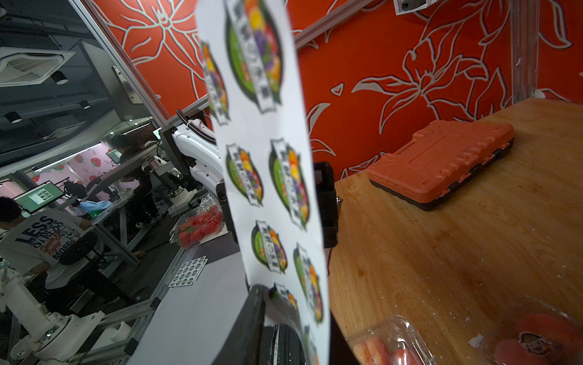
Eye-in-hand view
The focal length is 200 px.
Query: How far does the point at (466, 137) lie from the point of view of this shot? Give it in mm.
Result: 488 mm
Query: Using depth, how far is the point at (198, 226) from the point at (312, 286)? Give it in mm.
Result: 867 mm
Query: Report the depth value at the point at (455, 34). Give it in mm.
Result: 568 mm
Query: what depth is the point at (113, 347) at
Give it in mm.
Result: 565 mm
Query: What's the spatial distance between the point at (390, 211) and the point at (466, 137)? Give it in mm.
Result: 244 mm
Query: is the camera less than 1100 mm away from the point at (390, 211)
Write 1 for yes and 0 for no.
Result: 1
